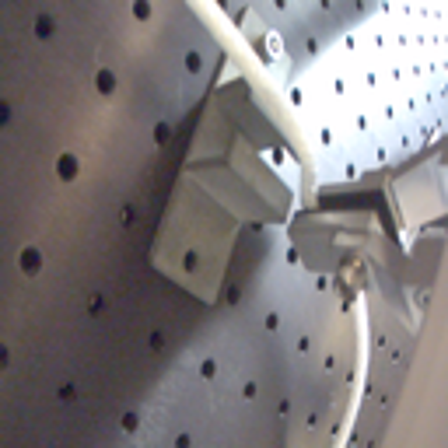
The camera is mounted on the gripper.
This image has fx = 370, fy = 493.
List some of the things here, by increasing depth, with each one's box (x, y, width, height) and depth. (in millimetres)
1. white cable: [186, 0, 132, 210]; 108 mm
2. gray metal bracket: [150, 10, 140, 294]; 122 mm

